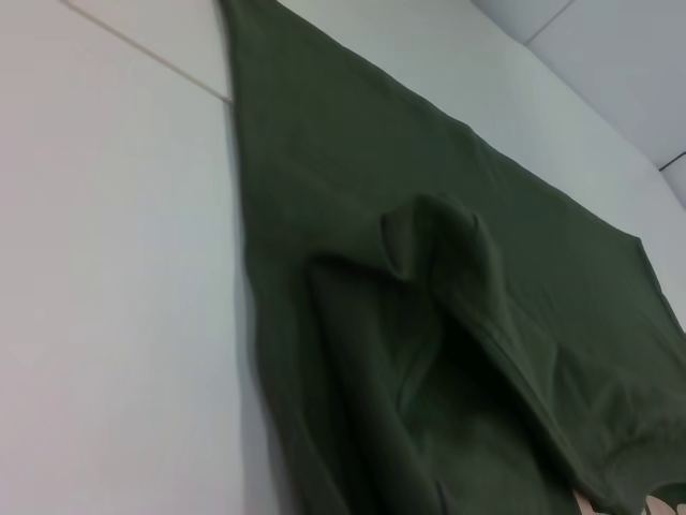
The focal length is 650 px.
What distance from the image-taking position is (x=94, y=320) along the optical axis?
200 millimetres

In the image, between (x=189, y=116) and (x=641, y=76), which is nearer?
(x=189, y=116)

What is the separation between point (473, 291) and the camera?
0.256m

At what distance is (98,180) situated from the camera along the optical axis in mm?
235

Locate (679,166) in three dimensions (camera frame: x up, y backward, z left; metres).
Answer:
(0.166, -1.151, -0.598)

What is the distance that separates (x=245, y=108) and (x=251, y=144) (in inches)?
1.03

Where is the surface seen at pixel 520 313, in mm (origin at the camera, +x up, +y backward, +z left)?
(-32, -408, -115)

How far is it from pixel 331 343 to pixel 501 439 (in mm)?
100

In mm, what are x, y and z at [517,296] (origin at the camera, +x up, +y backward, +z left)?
(-22, -421, -116)

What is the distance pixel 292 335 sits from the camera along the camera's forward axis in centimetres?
25.1

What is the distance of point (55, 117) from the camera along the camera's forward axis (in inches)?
9.44

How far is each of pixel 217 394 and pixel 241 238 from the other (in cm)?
7.7

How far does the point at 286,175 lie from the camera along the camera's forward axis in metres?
0.319

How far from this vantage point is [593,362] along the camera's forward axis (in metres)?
0.440

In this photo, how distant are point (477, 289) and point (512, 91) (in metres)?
0.559

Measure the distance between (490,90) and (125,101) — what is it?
19.58 inches

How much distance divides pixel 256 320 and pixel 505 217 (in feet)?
0.966

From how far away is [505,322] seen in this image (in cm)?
25.8

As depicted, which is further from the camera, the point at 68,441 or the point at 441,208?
the point at 441,208

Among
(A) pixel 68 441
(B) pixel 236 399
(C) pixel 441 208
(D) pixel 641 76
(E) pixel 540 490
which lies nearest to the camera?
(A) pixel 68 441

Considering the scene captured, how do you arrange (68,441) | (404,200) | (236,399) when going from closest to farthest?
(68,441) → (236,399) → (404,200)

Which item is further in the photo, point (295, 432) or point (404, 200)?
point (404, 200)

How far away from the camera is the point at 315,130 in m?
0.365
